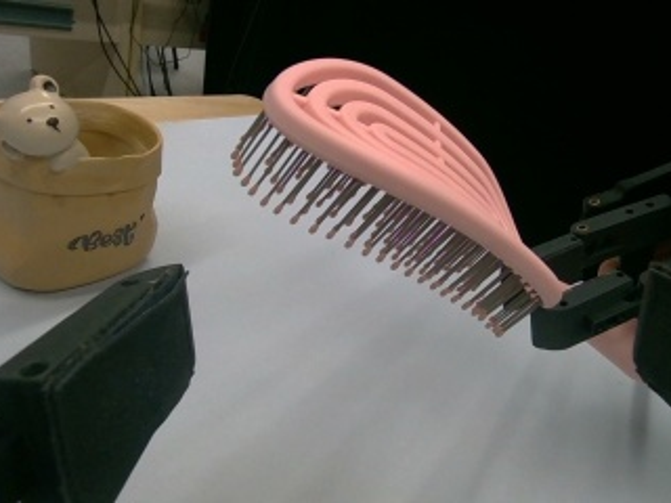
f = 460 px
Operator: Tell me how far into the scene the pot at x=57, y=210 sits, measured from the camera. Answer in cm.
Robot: The pot at x=57, y=210 sits about 21.4 centimetres away.
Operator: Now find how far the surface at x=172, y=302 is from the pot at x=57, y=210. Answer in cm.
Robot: Around 16.6 centimetres.
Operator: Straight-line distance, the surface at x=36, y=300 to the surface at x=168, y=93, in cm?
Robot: Around 166.8 centimetres, point to point.
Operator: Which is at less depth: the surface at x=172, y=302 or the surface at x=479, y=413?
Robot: The surface at x=172, y=302 is in front.
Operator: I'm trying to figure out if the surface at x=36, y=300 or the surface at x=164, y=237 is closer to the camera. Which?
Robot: Closer: the surface at x=36, y=300
